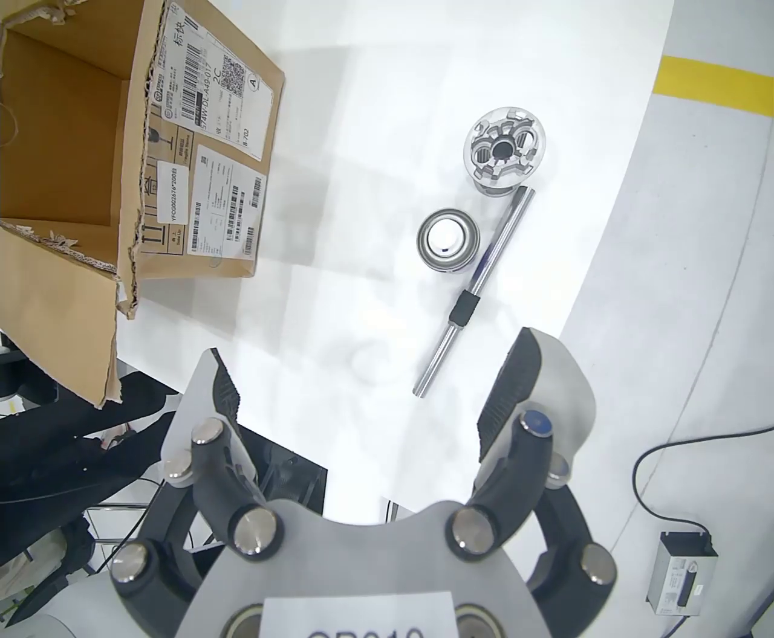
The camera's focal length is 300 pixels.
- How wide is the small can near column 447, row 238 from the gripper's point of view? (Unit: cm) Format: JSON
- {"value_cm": 4.3}
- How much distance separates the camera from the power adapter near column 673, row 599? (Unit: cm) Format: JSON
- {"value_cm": 68.0}
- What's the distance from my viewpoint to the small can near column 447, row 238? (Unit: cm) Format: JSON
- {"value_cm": 19.4}
